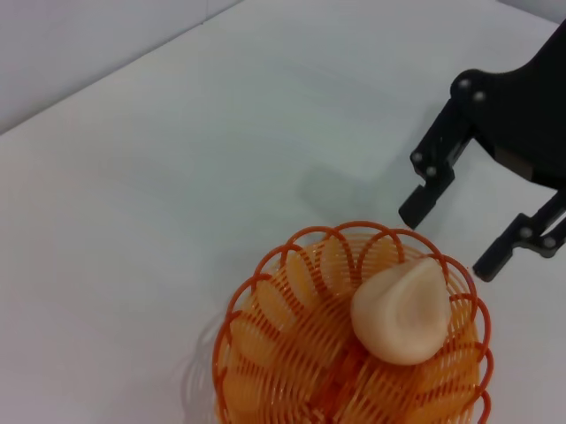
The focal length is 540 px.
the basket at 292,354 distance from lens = 30 centimetres
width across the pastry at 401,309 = 5 centimetres
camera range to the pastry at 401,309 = 28 centimetres
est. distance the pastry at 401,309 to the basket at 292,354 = 7 centimetres
